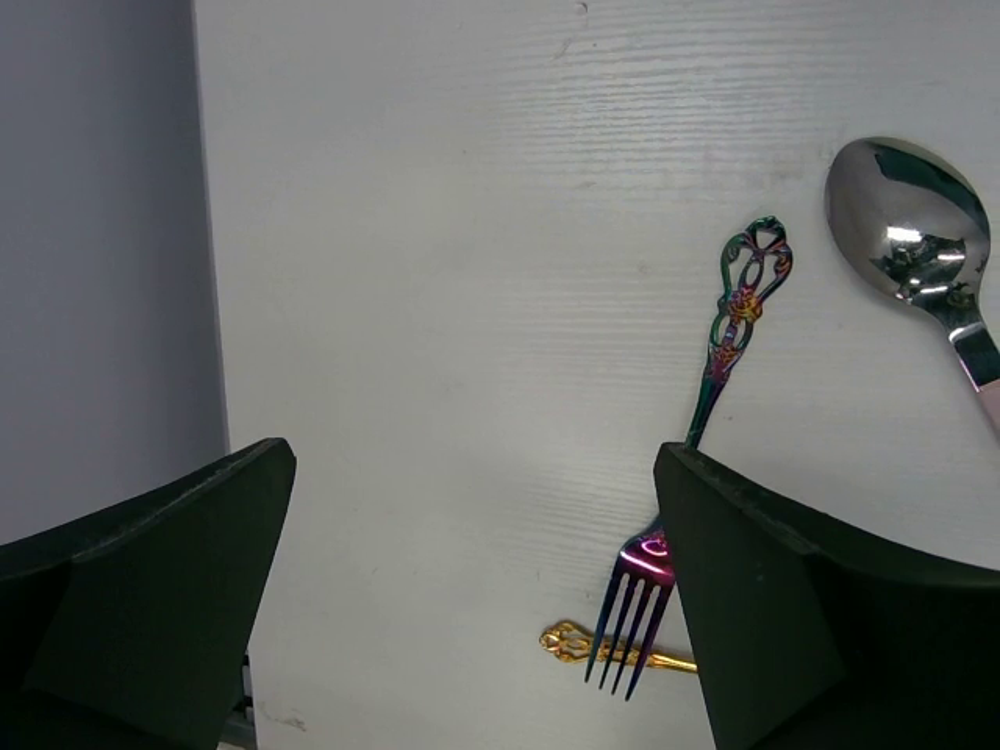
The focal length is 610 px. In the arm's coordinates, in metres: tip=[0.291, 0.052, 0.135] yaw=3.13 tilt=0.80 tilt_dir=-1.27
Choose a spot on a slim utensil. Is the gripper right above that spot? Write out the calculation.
Slim utensil: at (644, 566)
Where the gripper would land: (570, 387)
Gap right in the picture ≈ 0.034 m
Gap up in the picture ≈ -0.078 m
Picture right, in the arm's axes = (cos(yaw), sin(yaw)) = (cos(3.13), sin(3.13)) = (-1.000, 0.012)
Picture up, in the arm's axes = (-sin(yaw), cos(yaw)) = (-0.012, -1.000)
Move = gap right · picture right + gap up · picture up = 0.034 · (-1.000, 0.012) + (-0.078) · (-0.012, -1.000) = (-0.033, 0.078) m
New position = tip + move = (0.291, 0.052) + (-0.033, 0.078) = (0.258, 0.130) m
Length of the move = √((-0.033)² + 0.078²) = 0.085 m
Lined up (within 0.02 m)? 0.085 ≥ 0.02, so no
